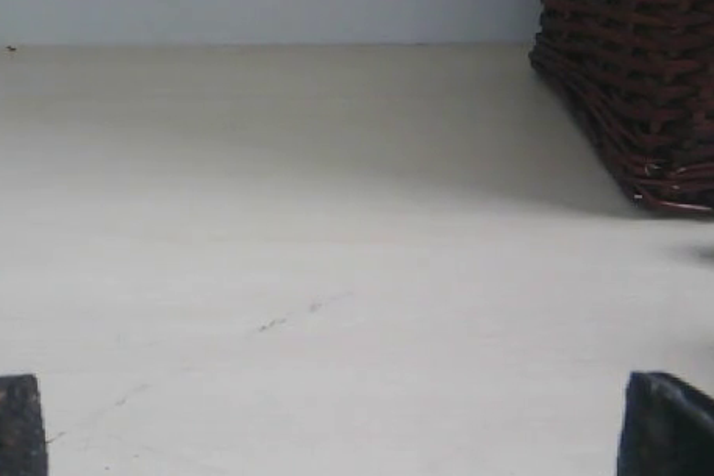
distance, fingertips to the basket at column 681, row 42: 14in
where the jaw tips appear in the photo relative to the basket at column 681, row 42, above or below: below
